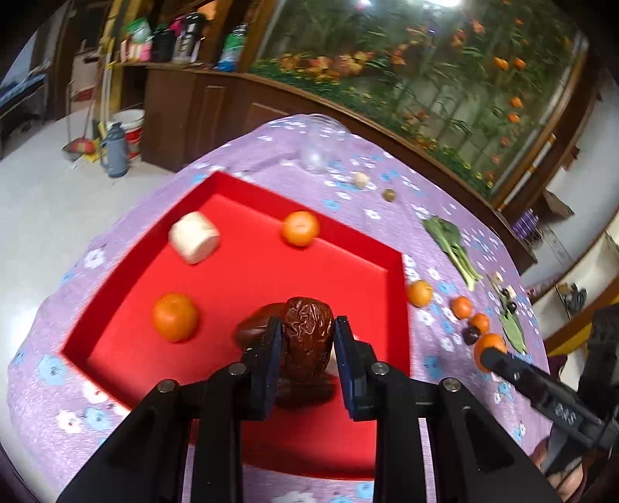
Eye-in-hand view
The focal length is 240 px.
For this image, determine the depth of the spot at <345, 329>. (in cm) Digits only.
Answer:
10.3
Distance of the spot at <211, 360> from the lens in cm? Digits only.
Answer:
14.6
Which one is deeper in the image, the spot at <466, 236> or the spot at <454, 233>?
Answer:
spot at <466, 236>
Where along the depth axis is the spot at <466, 106>, counting from the camera in cm? Digits only.
Answer:
93.4
Can you tell me which is farther away, the spot at <291, 221> or the spot at <286, 386>?
Answer:
spot at <291, 221>
The spot at <291, 221> to the spot at <466, 106>, how far in cm? Digits only.
Answer:
145.1
